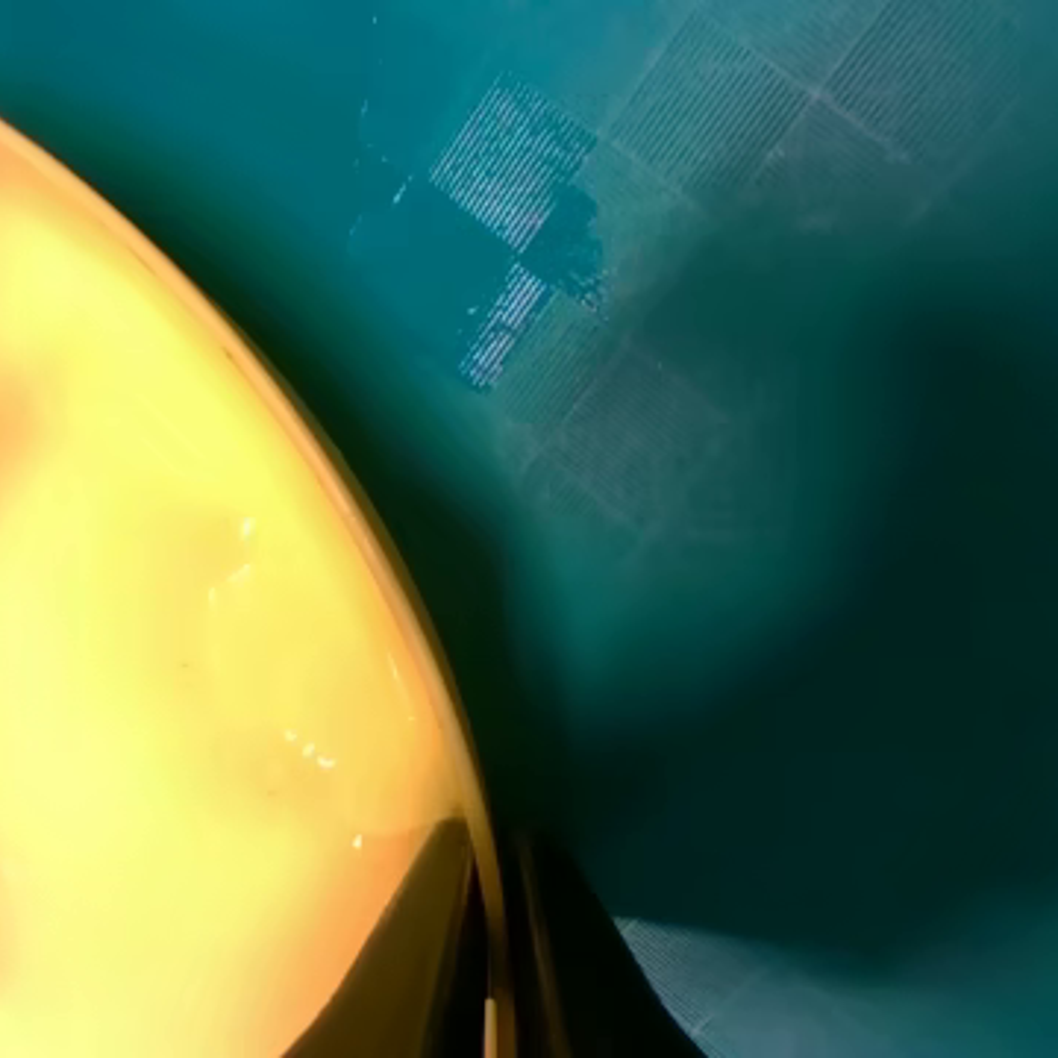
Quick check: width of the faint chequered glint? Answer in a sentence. The faint chequered glint is roughly 1 cm across.
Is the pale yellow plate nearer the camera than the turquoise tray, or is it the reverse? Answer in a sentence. Between the pale yellow plate and the turquoise tray, the one that comes first in depth is the turquoise tray.
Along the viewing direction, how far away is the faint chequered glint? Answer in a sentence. Measured from the camera, the faint chequered glint is 9 cm away.
